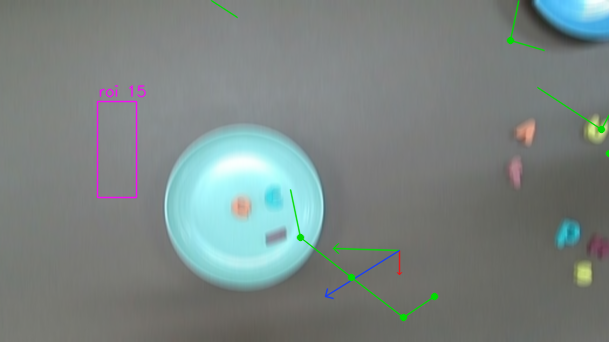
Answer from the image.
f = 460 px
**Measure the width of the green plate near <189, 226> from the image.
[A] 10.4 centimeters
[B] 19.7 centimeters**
[B]

